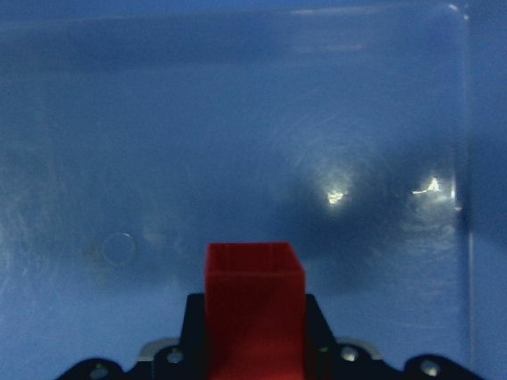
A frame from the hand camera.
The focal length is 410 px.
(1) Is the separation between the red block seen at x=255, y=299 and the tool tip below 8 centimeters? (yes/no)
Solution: Yes
